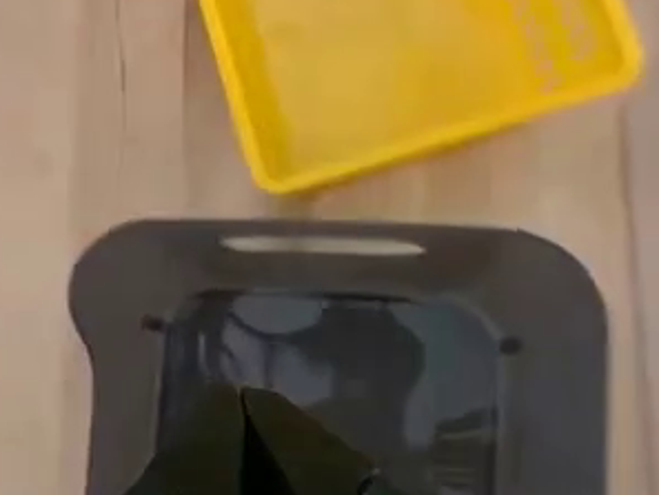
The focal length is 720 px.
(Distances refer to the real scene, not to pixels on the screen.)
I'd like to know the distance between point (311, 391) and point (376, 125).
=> 10.1 centimetres
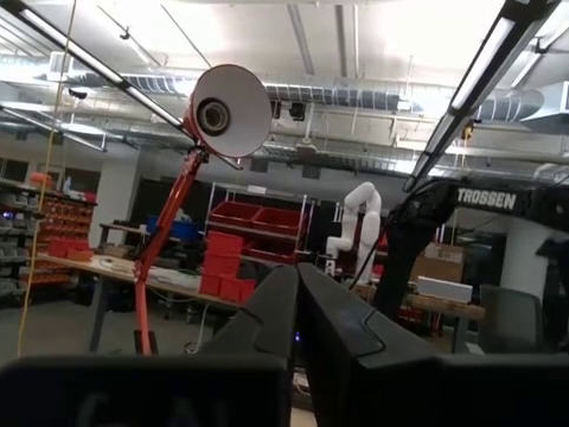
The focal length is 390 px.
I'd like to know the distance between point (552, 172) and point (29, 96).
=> 673.6 centimetres
